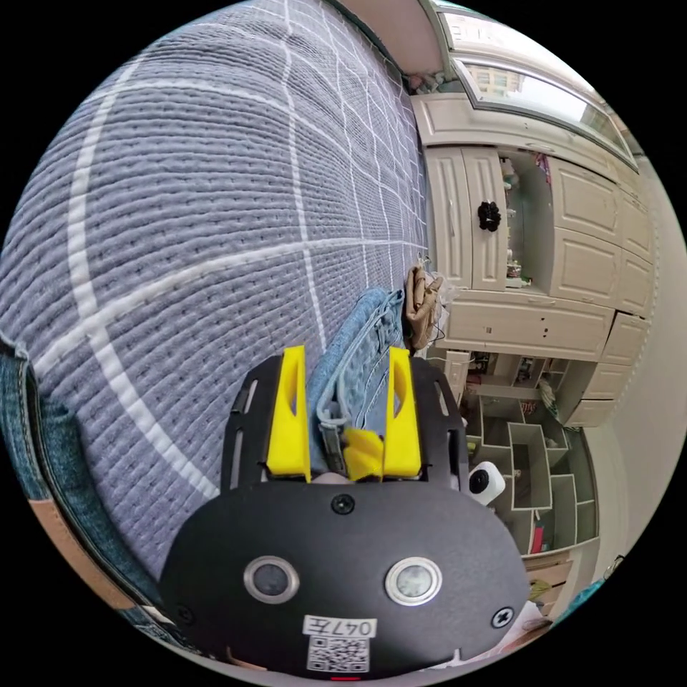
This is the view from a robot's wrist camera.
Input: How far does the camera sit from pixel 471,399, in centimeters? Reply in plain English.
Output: The distance from the camera to pixel 471,399 is 438.0 cm.
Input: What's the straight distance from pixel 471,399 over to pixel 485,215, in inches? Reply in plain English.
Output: As the crow flies, pixel 471,399 to pixel 485,215 is 161.6 in.
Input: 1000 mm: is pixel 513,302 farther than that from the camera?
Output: yes
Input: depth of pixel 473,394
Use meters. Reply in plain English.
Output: The z-distance from the camera to pixel 473,394 is 4.287 m.
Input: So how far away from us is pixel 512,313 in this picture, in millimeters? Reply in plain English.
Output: The distance from the camera to pixel 512,313 is 2471 mm.
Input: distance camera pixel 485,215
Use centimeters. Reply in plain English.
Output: Along the camera's viewing axis, pixel 485,215 is 191.4 cm out.
